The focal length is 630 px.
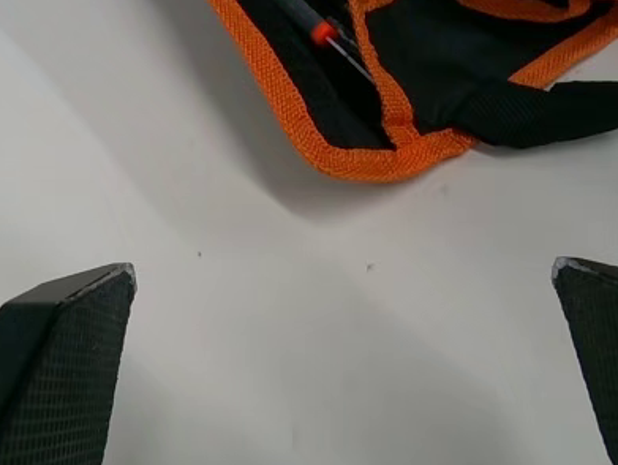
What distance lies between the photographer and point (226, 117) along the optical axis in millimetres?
194

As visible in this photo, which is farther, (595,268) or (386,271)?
(386,271)

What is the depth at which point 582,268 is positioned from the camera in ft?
0.32

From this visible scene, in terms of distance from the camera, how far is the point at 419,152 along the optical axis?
17.9 centimetres

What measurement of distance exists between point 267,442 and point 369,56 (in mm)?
110

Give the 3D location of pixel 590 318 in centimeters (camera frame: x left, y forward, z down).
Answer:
(-4.2, 9.4, 1.3)

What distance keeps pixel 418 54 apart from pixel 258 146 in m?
0.06

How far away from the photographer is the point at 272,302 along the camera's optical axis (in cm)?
15.7

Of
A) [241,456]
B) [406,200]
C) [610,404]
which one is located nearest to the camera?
[610,404]

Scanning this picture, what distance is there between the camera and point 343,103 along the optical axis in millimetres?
179

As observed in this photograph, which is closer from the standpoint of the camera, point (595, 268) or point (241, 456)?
point (595, 268)

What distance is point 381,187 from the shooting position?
7.02 inches

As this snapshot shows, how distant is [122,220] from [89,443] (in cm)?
9.9

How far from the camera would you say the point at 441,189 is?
0.18 metres

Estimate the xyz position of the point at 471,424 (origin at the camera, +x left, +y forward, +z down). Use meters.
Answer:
(-0.034, 0.134, 0.041)

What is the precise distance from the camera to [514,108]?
0.18 m

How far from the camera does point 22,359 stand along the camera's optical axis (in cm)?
6.5

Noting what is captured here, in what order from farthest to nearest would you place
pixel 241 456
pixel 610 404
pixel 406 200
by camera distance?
pixel 406 200, pixel 241 456, pixel 610 404

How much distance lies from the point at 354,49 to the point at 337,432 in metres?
0.12

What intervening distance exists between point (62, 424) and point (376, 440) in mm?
80

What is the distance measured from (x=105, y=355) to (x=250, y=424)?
0.06 meters

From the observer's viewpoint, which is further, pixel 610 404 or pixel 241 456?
pixel 241 456

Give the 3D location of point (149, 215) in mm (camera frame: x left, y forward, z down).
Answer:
(45, 173, -5)
